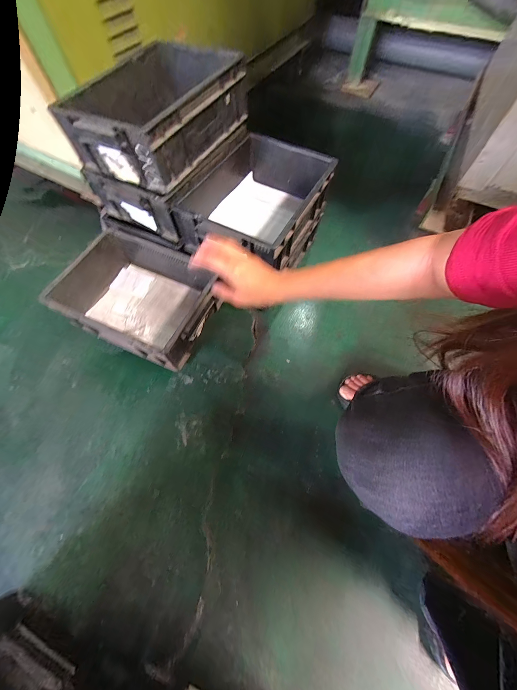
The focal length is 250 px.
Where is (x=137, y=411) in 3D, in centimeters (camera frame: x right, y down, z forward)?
(-27.4, 15.1, 57.2)

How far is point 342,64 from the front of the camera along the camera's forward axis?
1413 mm

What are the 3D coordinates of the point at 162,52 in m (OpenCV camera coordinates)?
(-0.224, -0.679, 0.590)

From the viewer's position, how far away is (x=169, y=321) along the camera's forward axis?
66.5 cm

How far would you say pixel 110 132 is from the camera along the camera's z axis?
448 millimetres

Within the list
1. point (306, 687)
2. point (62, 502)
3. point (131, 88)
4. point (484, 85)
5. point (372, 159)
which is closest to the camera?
point (306, 687)

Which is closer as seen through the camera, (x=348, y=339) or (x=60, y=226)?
(x=348, y=339)

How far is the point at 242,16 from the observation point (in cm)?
103.2

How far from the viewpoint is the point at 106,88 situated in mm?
552

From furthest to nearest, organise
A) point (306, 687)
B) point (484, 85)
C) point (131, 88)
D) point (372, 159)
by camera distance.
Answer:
point (372, 159)
point (484, 85)
point (131, 88)
point (306, 687)

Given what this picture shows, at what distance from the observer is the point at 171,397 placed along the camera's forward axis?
0.585 metres

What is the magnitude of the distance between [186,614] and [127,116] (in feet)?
3.355

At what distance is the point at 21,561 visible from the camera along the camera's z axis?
44.7 cm

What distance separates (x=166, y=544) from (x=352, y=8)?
6.945ft

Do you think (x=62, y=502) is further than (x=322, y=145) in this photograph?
No

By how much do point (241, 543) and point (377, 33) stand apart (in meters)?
2.041

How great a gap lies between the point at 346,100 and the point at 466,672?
1.853m

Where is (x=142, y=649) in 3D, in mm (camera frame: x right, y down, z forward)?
(-178, 468, 389)

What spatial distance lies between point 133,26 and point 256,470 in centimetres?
100.0

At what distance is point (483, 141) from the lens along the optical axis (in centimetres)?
55.8

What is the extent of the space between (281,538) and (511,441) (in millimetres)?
447

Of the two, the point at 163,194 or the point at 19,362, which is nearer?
the point at 163,194

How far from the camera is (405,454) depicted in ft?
0.628
